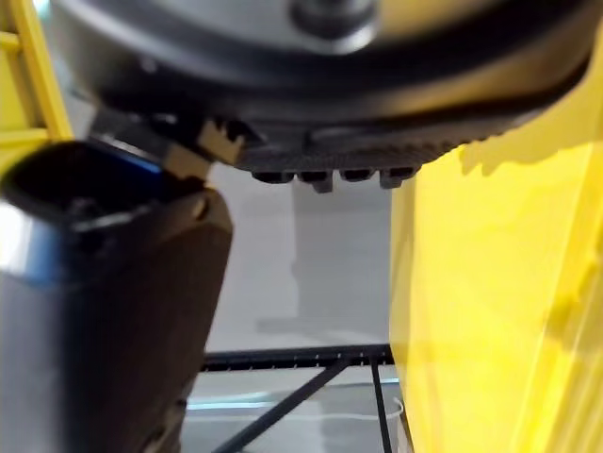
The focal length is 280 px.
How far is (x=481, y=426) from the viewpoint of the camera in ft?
0.69

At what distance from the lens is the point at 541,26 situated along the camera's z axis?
0.04 m

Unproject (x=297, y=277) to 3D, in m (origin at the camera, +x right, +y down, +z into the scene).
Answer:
(-0.029, 0.116, 0.750)

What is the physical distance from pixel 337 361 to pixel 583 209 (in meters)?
0.73

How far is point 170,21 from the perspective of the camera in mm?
41

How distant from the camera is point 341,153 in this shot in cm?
7.2

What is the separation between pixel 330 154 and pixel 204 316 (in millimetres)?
52

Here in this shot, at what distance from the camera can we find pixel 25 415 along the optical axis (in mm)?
47

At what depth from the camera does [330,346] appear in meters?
0.77

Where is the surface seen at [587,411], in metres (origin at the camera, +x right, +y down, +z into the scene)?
(0.128, 0.081, 0.127)

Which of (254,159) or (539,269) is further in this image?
(539,269)

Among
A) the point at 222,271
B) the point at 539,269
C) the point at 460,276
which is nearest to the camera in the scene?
the point at 222,271

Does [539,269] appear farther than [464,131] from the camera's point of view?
Yes

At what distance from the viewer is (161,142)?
0.05m

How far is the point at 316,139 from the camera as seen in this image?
0.06m

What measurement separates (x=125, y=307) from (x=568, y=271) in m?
0.16

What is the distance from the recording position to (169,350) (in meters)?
0.06

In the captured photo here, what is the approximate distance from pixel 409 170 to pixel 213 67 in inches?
2.73

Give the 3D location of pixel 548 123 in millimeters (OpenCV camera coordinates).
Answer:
(101, -47, 118)

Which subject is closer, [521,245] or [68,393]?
[68,393]

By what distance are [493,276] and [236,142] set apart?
180 mm

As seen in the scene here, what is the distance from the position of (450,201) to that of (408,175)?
156 millimetres

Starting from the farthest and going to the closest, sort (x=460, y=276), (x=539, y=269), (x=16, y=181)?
(x=460, y=276) > (x=539, y=269) > (x=16, y=181)
